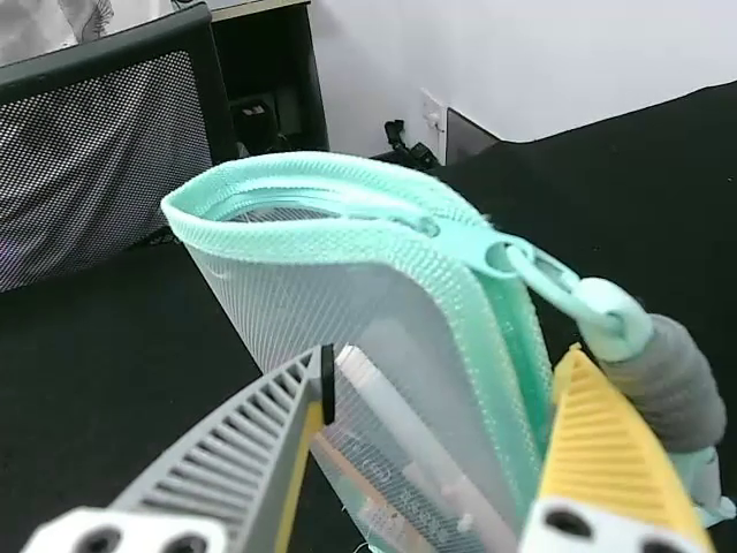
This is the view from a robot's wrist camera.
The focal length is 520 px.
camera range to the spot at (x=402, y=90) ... 166.1 cm.
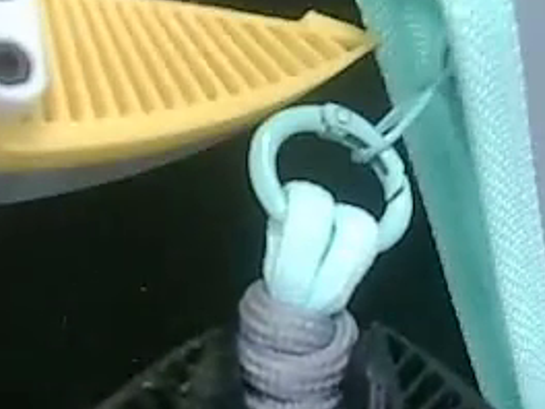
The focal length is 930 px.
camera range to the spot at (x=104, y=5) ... 12.7 cm.
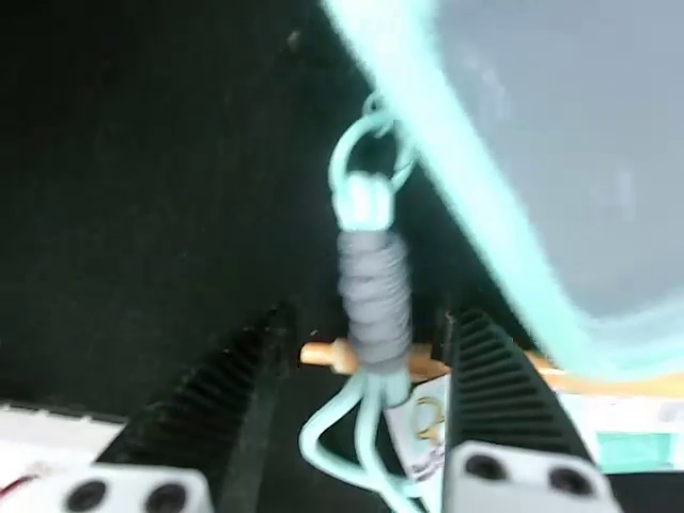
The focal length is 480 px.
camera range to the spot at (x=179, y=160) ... 12.4 cm.
